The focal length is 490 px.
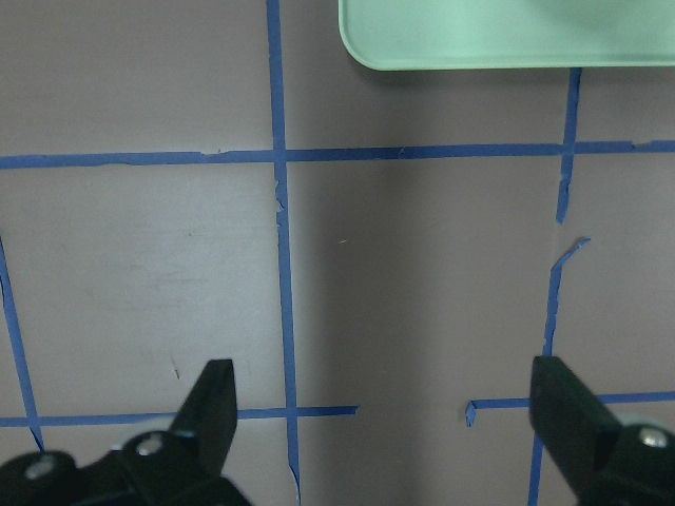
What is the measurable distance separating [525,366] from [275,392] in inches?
9.12

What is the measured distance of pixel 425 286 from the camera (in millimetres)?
432

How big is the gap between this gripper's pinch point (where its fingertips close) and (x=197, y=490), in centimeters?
8.7

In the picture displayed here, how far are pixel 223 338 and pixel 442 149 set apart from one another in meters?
0.249

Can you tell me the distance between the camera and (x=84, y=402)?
44.7 cm

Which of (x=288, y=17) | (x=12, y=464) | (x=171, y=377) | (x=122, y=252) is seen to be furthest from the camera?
(x=171, y=377)

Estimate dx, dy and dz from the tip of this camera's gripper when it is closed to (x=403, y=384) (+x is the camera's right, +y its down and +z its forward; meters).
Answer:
(0.042, 0.084, 0.297)

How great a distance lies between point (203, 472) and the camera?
0.086m

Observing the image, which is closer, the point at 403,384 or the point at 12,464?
the point at 12,464

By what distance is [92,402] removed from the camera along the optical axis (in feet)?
1.468

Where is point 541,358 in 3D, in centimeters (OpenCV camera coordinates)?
(5.5, 3.1, 14.0)

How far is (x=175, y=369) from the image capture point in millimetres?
442

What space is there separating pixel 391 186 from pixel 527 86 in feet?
0.433

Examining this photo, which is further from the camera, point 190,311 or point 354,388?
point 354,388

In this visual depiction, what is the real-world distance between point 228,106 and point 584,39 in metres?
0.281

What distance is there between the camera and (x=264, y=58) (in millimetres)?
377

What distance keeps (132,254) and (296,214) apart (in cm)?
14.1

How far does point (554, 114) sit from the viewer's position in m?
0.397

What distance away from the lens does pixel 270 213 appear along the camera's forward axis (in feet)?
1.340

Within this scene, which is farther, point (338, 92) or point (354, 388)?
point (354, 388)

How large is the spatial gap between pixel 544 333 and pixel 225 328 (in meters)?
0.287

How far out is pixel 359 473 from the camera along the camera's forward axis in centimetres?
47.9

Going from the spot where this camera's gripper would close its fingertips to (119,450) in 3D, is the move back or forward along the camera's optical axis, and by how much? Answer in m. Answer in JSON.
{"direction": "back", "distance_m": 0.060}

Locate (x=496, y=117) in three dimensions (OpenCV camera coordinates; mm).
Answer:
(120, -107, 396)

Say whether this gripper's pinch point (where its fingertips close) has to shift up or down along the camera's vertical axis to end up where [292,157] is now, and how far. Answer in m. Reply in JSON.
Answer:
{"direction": "up", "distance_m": 0.114}

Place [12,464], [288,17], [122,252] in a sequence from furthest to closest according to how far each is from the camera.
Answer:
[122,252] → [288,17] → [12,464]

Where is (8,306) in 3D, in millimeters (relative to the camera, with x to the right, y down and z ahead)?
(-287, 47, 419)
